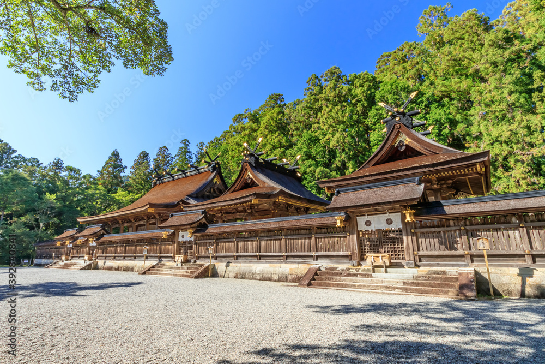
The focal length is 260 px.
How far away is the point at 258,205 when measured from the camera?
17.3 metres

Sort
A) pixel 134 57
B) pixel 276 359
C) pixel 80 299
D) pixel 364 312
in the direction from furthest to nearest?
pixel 134 57 → pixel 80 299 → pixel 364 312 → pixel 276 359

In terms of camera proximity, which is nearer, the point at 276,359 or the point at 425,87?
the point at 276,359

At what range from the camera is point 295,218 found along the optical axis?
13.1 meters

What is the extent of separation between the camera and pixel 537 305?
6621 mm

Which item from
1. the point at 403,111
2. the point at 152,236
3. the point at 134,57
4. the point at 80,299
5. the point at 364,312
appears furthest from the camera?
the point at 152,236

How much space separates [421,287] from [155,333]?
311 inches

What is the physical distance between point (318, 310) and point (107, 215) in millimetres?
25237

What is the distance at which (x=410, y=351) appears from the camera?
389 centimetres

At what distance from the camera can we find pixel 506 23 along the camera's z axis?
27.2 m

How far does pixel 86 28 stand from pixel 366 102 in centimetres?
2765

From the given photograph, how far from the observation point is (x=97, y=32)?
1098 cm

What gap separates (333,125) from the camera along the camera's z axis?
29.6m

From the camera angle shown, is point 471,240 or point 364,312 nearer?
point 364,312

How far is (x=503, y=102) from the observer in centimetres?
2112

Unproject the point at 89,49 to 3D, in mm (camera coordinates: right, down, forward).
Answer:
(-7886, -5671, 11383)

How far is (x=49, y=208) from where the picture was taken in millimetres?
36719

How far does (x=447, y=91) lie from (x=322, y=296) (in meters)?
27.2

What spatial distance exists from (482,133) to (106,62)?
91.1 feet

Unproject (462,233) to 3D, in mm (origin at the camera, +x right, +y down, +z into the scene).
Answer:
(6768, 1820, 9406)

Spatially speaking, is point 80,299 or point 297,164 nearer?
point 80,299

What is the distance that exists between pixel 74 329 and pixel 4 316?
2.62m

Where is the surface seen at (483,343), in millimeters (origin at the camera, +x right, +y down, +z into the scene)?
(3306, 2526, 4145)
